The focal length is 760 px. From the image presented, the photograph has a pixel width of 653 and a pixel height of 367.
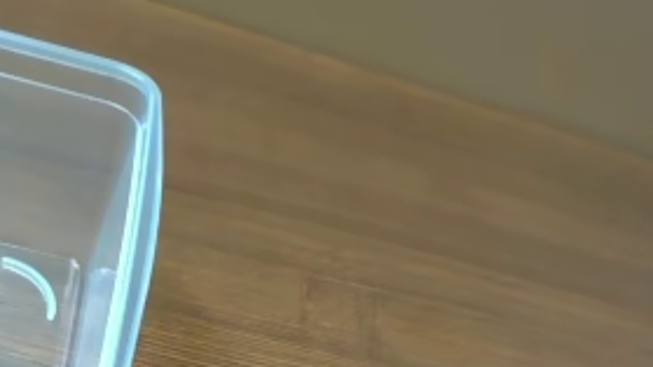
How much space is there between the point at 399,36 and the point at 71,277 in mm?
386

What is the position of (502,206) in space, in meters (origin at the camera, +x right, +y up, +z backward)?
(0.117, -0.017, -0.532)

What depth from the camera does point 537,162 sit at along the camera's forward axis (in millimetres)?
613

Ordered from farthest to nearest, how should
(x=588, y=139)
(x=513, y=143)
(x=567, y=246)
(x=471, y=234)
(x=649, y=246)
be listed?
(x=588, y=139) → (x=513, y=143) → (x=649, y=246) → (x=567, y=246) → (x=471, y=234)

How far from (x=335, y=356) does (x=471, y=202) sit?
0.664ft

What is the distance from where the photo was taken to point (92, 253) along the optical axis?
0.333 meters

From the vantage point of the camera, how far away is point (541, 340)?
426 mm

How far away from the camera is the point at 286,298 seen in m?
0.375

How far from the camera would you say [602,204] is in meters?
0.592

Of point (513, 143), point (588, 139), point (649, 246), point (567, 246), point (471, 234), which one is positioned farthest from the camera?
point (588, 139)

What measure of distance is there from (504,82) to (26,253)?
0.452 m

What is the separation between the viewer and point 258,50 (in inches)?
23.41

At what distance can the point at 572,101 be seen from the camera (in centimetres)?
67.8

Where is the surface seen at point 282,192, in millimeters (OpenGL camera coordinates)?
(-27, -6, -447)

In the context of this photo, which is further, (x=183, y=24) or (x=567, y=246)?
(x=183, y=24)

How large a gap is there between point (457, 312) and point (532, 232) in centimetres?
12.7

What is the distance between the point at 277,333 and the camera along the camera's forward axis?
1.158 ft

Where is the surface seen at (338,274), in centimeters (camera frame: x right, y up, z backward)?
(0.5, -4.9, -40.5)

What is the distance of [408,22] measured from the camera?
62.8cm

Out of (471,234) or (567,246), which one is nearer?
(471,234)

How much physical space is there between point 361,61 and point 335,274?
0.285 metres

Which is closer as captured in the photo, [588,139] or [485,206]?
[485,206]

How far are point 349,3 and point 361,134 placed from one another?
132 millimetres
